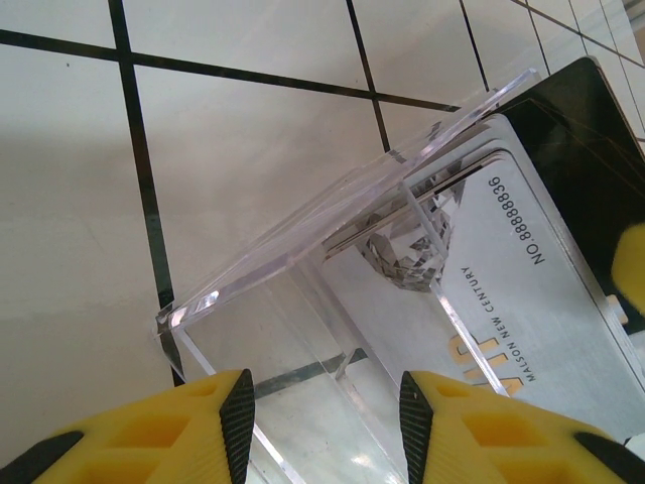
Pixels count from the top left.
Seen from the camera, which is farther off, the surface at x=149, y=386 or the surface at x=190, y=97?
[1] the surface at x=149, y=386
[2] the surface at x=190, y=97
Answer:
[2]
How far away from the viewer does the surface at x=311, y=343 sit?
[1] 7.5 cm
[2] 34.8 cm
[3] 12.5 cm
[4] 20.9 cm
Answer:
[3]
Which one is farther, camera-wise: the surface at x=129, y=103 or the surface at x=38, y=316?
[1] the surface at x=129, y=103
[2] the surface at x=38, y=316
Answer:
[1]
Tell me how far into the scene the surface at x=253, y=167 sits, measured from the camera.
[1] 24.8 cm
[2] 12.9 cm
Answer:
[2]
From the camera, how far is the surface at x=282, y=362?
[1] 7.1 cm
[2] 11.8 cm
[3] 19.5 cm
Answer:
[2]
